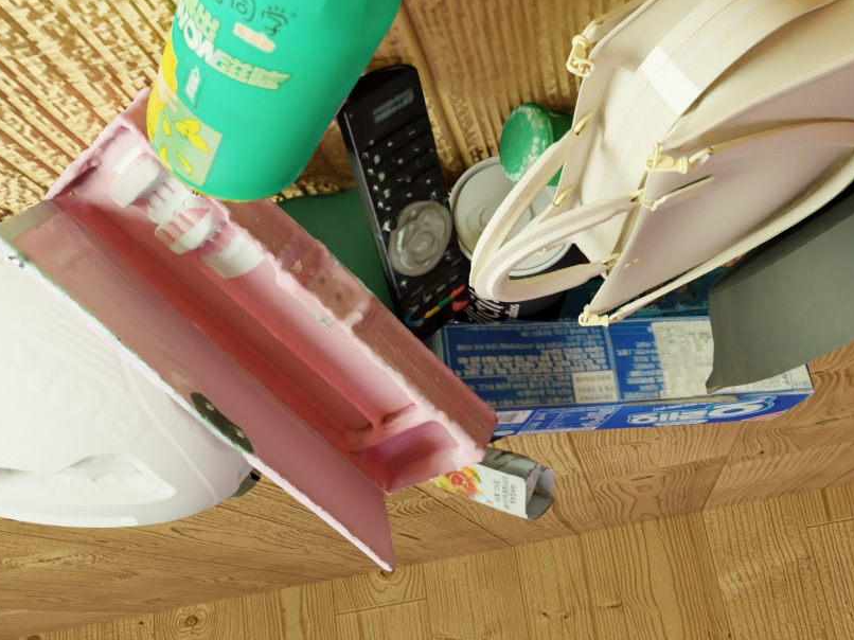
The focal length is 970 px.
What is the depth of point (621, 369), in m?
0.54
